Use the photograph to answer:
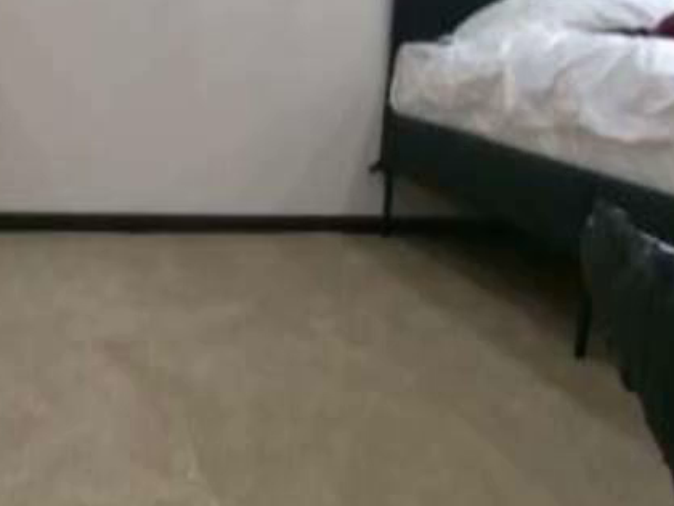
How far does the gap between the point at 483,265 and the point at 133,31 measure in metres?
1.24

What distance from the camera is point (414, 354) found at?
72.29 inches

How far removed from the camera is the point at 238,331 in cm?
180.4

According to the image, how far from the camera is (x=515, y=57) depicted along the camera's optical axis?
7.215 ft

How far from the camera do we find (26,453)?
1198 mm

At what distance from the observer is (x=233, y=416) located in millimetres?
1425

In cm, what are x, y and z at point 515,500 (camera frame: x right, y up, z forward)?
(27.9, -29.8, 131.7)

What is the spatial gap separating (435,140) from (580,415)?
1.02 meters

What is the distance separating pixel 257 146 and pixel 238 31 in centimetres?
29.2

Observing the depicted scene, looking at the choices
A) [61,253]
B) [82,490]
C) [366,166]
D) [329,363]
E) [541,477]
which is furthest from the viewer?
[366,166]

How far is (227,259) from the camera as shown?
2327 millimetres

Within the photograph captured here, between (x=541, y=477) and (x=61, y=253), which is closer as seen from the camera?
(x=541, y=477)

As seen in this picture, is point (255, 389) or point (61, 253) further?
point (61, 253)

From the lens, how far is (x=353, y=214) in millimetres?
2798

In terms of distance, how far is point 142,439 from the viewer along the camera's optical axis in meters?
1.30

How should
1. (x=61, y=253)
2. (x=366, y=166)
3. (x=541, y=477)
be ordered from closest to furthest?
(x=541, y=477), (x=61, y=253), (x=366, y=166)

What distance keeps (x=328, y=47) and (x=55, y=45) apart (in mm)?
906

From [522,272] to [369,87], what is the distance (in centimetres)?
68.3

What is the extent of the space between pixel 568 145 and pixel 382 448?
870 mm

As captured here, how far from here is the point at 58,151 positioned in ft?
7.54

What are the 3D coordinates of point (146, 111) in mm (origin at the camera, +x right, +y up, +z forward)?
(-601, 335, 2404)

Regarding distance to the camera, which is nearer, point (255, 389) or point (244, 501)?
point (244, 501)

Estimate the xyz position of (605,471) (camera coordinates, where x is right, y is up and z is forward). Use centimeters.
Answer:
(45.9, -28.6, 145.6)
